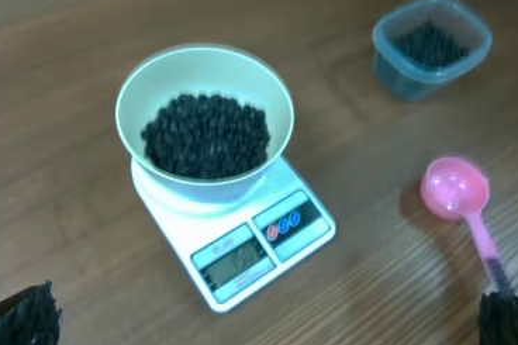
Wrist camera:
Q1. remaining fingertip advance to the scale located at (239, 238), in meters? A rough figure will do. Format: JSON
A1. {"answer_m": 0.30}

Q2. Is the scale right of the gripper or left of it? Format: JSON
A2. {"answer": "left"}

